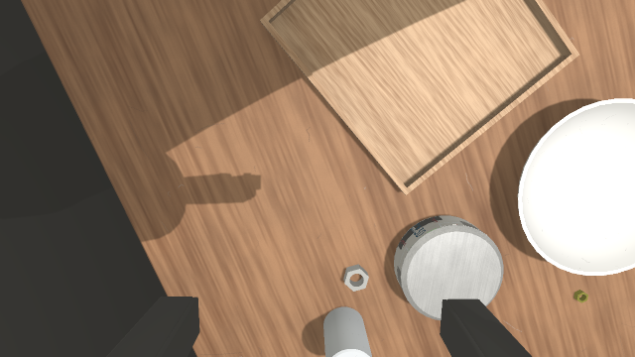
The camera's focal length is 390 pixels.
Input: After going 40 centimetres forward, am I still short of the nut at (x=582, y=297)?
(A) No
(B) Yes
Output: (A)
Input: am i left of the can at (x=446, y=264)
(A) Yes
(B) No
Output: (A)
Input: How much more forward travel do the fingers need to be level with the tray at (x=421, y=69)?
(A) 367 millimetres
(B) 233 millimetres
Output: (B)
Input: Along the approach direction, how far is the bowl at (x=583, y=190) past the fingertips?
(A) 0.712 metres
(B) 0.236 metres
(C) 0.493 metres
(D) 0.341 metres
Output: (B)
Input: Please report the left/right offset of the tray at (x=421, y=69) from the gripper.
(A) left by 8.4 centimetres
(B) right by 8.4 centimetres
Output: (B)
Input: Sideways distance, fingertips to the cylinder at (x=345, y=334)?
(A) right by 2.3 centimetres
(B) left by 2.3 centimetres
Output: (A)
